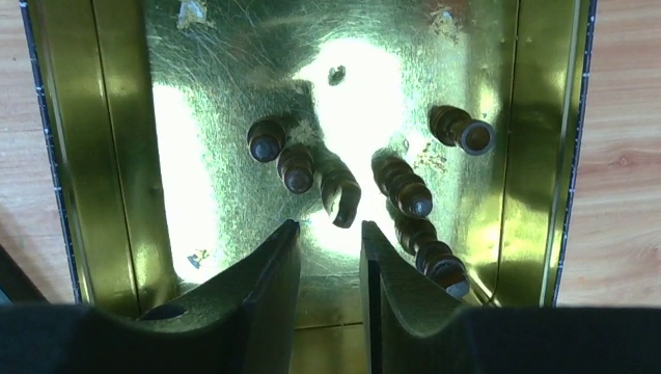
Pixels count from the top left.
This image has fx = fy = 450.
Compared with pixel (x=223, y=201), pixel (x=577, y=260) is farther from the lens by 31 millimeters.
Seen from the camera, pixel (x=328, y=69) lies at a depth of 183 millimeters.
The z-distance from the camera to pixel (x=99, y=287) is 155 millimeters.
